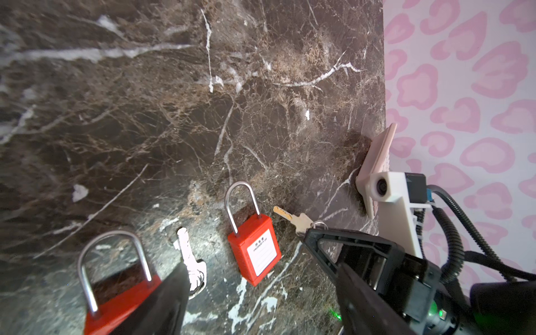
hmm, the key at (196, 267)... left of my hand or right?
Left.
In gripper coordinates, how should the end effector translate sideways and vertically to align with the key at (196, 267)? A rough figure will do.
Left: 2 inches and down: 2 inches.
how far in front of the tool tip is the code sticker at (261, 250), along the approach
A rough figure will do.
2 inches.
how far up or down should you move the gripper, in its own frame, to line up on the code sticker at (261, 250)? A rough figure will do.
Down: 2 inches.
